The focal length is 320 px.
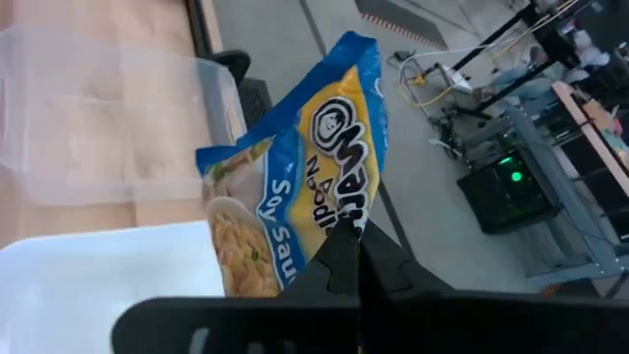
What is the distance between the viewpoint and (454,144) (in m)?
2.612

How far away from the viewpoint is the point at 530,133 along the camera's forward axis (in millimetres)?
2238

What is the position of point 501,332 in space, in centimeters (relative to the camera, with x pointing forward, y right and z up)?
(3.5, 2.1, -1.7)

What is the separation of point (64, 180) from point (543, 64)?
3187 mm

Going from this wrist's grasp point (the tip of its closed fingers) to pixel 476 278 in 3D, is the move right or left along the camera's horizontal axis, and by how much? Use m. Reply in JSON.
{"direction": "right", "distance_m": 0.985}

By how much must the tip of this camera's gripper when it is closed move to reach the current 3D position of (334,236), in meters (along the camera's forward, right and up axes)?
(-0.020, -0.006, 0.003)

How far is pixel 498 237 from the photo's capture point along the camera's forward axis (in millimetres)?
2361

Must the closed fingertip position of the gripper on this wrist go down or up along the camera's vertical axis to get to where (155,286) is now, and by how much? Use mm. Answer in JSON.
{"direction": "down", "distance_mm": 82}

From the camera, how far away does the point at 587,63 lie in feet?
7.589

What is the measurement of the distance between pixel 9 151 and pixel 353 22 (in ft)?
9.047

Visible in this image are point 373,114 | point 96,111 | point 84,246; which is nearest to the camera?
point 373,114

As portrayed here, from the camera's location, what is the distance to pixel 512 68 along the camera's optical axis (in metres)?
3.129

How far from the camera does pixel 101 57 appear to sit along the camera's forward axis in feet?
1.231

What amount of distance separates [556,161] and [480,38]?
122.48 inches

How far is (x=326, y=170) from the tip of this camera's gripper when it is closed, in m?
0.024

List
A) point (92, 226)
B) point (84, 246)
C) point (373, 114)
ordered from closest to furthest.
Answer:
point (373, 114) < point (84, 246) < point (92, 226)

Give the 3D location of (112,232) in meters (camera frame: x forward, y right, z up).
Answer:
(0.230, -0.150, -0.039)

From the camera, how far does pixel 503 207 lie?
2.194 m

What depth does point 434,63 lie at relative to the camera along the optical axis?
3.088 m

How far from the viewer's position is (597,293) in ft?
9.216

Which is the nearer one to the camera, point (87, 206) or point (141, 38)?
point (87, 206)

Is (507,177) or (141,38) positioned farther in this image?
(507,177)

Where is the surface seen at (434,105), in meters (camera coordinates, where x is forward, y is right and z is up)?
(2.753, 1.025, 0.641)

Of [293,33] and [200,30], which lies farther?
[293,33]

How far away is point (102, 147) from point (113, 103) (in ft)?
0.197

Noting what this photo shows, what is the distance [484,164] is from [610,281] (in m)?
2.033

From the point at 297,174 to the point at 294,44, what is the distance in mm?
2117
